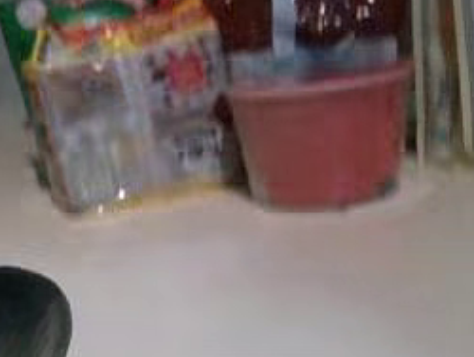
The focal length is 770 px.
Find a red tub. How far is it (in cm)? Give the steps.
Position in the image: (292, 158)
Endpoints: (242, 152), (402, 131)
Apparent size = √((402 − 242)² + (152 − 131)²) = 161 px
Actual size ≈ 10.5 cm
Depth = focal length × actual size ÷ apparent size = 770 × 10.5 ÷ 161 = 50.2 cm
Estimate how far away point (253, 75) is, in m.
0.581
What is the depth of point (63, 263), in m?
0.481
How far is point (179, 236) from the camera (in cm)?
49.9
